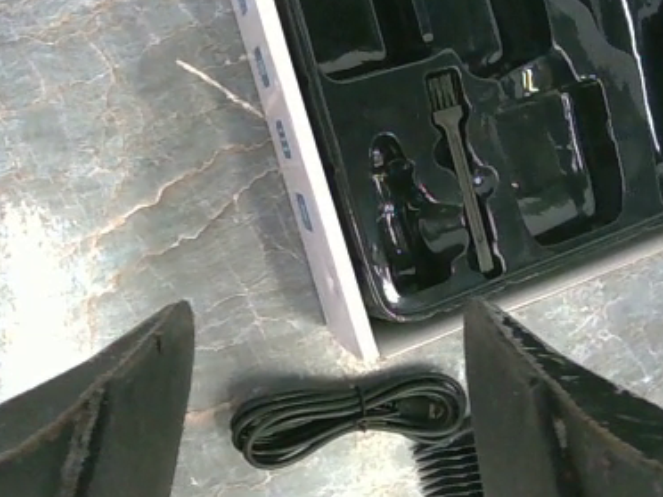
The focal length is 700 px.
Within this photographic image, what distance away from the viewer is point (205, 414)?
311mm

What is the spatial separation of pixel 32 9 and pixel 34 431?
0.792 ft

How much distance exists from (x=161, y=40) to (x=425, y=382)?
0.628 ft

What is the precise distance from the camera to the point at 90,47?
0.282 meters

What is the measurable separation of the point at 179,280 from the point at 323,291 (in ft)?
0.204

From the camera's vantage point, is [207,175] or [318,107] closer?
[318,107]

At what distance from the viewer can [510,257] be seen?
0.923ft

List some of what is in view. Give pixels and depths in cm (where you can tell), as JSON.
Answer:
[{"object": "black moulded tray", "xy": [540, 31], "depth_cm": 28.2}, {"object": "cable", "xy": [353, 417]}, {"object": "small brush", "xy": [460, 155], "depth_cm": 27.3}]

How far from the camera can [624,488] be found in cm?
6.8

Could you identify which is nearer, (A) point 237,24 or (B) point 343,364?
(A) point 237,24

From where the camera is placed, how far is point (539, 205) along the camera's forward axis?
0.971 feet

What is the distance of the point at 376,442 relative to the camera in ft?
1.098

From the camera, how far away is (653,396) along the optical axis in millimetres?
375

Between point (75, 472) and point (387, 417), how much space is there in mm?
248

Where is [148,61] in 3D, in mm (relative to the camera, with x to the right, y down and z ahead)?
(-76, -78, 289)

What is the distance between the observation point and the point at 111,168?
0.290 m

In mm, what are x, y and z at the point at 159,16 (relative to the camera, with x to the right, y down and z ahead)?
(-72, -96, 288)

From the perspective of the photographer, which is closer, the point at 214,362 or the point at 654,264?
the point at 214,362
